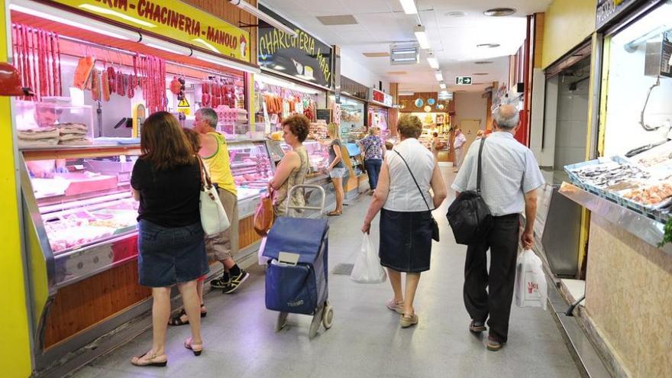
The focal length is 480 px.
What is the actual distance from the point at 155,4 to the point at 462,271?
13.3 ft

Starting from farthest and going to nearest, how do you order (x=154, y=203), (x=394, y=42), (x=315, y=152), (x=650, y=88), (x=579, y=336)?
1. (x=394, y=42)
2. (x=315, y=152)
3. (x=650, y=88)
4. (x=579, y=336)
5. (x=154, y=203)

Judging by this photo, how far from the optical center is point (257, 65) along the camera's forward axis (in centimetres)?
655

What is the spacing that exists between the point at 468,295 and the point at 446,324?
372mm

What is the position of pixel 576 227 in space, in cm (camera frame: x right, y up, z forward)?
(242, -39, 483)

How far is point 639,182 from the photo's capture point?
284 centimetres

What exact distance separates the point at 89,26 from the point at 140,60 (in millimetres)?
885

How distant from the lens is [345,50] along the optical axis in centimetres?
1186

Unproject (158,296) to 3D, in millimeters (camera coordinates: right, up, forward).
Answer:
(-1117, -677, 3025)

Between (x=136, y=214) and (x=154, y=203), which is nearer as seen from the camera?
(x=154, y=203)

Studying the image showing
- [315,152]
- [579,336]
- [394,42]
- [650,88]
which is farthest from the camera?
[394,42]

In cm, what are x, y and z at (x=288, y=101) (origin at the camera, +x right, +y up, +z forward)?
(-83, 152, 838)

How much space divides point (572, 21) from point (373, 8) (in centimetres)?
321

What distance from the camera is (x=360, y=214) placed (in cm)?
871

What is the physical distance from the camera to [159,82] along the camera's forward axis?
4547 mm

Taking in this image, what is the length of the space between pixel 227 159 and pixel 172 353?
1.79 metres

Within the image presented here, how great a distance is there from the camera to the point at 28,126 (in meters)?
2.90

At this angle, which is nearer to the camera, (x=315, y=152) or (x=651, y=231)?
(x=651, y=231)

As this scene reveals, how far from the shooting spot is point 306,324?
12.4 ft

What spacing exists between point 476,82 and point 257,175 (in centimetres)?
1550

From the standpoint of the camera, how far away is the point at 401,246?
3.60 meters

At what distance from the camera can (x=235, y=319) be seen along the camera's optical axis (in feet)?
12.6

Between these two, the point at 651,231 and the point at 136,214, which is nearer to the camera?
the point at 651,231
